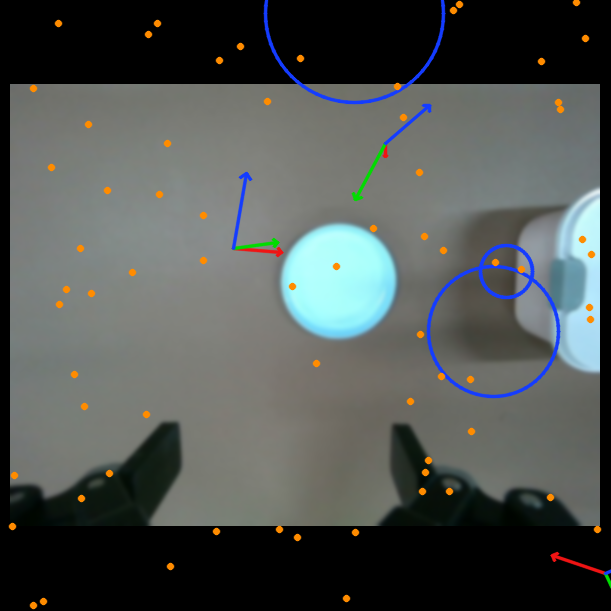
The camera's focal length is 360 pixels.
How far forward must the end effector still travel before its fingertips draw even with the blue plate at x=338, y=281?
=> 43.6 cm
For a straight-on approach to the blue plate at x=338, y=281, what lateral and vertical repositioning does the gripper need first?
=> 6.0 cm to the right; 7.0 cm up
